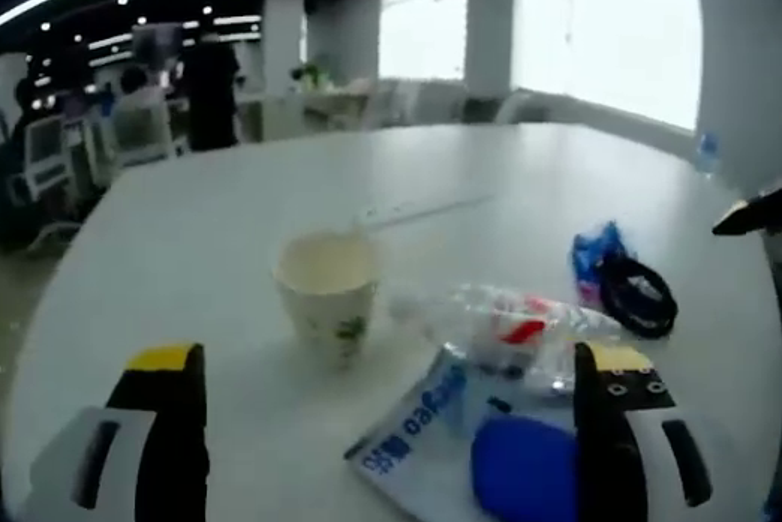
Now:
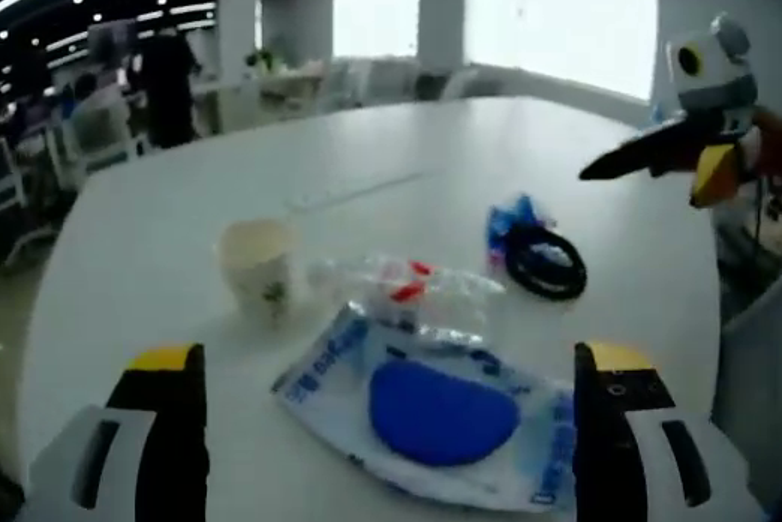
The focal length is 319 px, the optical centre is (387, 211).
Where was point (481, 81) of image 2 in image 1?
[531, 107]
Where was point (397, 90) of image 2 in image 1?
[445, 114]
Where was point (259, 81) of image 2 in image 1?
[304, 96]
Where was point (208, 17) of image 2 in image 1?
[254, 30]
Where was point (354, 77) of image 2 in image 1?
[401, 98]
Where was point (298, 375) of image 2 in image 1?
[384, 437]
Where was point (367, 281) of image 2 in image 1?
[472, 318]
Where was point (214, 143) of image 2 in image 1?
[258, 149]
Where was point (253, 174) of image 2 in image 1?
[306, 184]
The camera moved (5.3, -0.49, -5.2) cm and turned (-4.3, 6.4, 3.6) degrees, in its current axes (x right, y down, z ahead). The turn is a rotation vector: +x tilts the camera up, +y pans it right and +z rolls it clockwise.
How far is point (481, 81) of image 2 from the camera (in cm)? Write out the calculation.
Match in image 1: (531, 107)
Lens distortion: too large to triangulate
Depth by eye ≈ 260.2 cm
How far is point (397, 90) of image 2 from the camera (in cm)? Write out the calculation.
Match in image 1: (445, 114)
Lens distortion: small
Without the rotation = (445, 114) rotated by (4.3, -6.4, -3.6) degrees = (403, 86)
Parallax in x = 403 − 397 = 6 px, too small to triangulate
Depth by eye ≈ 249.8 cm
